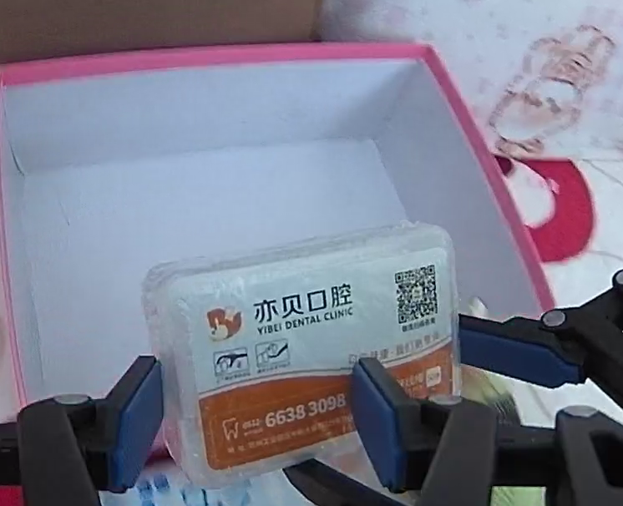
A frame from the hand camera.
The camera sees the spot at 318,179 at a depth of 18.4in.
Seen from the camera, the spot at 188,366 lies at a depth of 5.7in.
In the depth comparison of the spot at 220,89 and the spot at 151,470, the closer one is the spot at 151,470.
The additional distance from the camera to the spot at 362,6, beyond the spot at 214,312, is 10.6in.
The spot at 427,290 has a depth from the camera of 6.8in.
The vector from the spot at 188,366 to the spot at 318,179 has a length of 13.2in.
